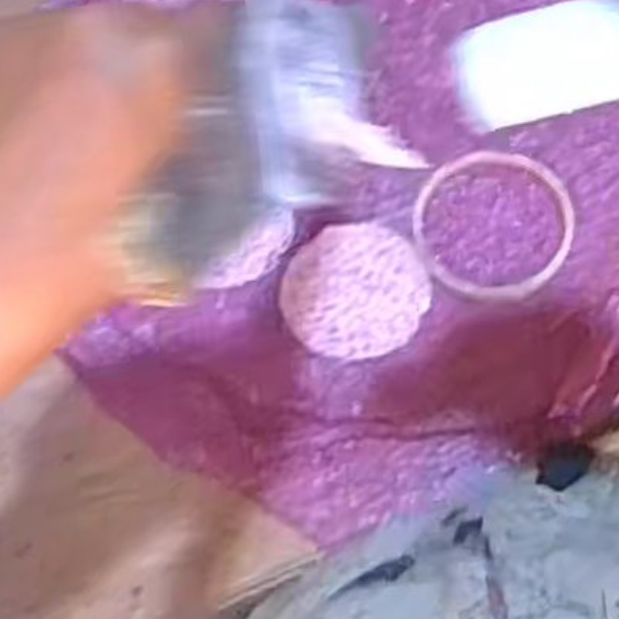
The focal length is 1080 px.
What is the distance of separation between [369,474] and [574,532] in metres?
0.176

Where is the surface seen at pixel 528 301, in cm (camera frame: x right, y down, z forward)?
(12.0, -0.4, 58.7)

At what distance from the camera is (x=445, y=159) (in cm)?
62.8

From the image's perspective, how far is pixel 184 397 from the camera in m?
0.603

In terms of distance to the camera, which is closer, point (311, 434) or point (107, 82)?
point (107, 82)

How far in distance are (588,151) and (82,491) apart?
0.329 meters

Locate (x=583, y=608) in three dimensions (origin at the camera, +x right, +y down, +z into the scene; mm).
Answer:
(91, 98, 364)

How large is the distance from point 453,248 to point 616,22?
305mm

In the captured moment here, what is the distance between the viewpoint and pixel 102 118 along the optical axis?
0.303 meters

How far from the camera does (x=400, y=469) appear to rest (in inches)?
22.65

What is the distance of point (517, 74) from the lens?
30.3 cm

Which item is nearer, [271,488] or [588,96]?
[588,96]

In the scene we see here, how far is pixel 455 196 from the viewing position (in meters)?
0.608

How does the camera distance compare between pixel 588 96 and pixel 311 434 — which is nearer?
pixel 588 96

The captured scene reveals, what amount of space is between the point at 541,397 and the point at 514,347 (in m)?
0.030

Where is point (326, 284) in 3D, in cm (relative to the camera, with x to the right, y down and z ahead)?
(1.0, -1.4, 59.5)

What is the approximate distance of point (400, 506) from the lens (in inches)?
22.52

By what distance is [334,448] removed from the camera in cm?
58.5

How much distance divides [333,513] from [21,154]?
0.322m

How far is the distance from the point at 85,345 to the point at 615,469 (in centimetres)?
28.7

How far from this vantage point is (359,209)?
2.065ft
